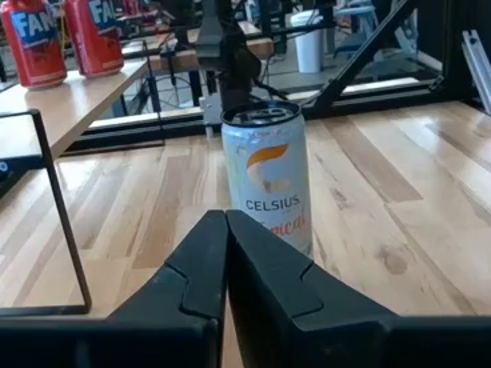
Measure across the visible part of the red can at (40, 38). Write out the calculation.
True size ≈ 6.8 cm
Edges: (11, 48), (57, 34)
Apparent size = √((57 − 11)² + (48 − 34)²) = 48 px
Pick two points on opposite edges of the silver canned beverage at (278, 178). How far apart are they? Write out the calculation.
True size ≈ 5.4 cm
Edges: (230, 183), (307, 176)
Apparent size = √((307 − 230)² + (183 − 176)²) = 77 px
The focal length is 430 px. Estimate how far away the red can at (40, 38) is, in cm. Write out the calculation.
Depth = focal length × true size ÷ apparent size = 430 × 6.8 ÷ 48 = 60.9 cm
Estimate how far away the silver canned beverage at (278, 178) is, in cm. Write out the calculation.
Depth = focal length × true size ÷ apparent size = 430 × 5.4 ÷ 77 = 30.2 cm
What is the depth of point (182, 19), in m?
1.842
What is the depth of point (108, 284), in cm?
40.4
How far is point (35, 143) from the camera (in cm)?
34.9
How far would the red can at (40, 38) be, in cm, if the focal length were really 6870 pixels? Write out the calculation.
Depth = focal length × true size ÷ apparent size = 6870 × 6.8 ÷ 48 = 973.2 cm
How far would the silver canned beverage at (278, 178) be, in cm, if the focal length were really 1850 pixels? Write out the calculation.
Depth = focal length × true size ÷ apparent size = 1850 × 5.4 ÷ 77 = 129.7 cm
